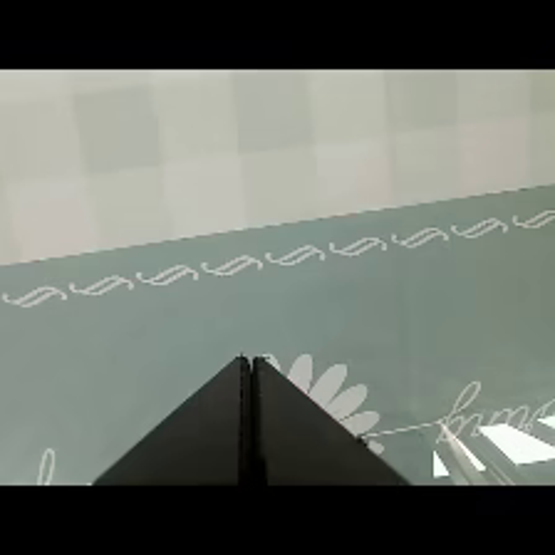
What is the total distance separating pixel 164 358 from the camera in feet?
1.091

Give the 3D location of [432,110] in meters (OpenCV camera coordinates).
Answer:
(0.092, -0.094, 0.316)

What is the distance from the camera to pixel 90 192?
305 millimetres

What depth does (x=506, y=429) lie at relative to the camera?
0.372m

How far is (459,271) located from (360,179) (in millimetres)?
81

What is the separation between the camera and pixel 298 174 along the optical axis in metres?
0.317

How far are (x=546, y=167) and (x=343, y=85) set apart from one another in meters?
0.126

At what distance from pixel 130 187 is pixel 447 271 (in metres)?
0.183

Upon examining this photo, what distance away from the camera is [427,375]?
1.169ft

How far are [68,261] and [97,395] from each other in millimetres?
77

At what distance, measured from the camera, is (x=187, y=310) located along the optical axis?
0.328m

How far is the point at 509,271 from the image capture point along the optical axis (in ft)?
1.137

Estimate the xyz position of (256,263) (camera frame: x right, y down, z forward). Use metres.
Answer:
(-0.001, -0.013, 0.327)

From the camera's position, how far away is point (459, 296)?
13.64 inches

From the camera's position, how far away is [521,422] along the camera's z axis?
372mm

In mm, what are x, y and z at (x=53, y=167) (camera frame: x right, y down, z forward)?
(-103, -60, 300)

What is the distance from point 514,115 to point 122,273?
0.228 meters

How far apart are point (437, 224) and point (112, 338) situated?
19.1 centimetres
